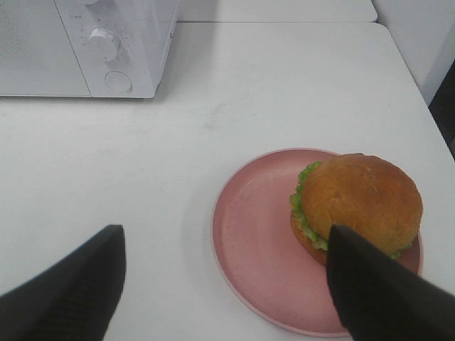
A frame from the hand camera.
Looking through the gripper camera, what's the vertical distance between the gripper's aim line and the pink plate at x=249, y=249? Reply in plain English. -> 150 mm down.
Compared with the jaws, is the pink plate at x=249, y=249 on the left or the right? Reply in plain English. -> The answer is right.
How far does the hand need to go straight ahead to be even with the pink plate at x=249, y=249? Reply in plain English. -> About 211 mm.
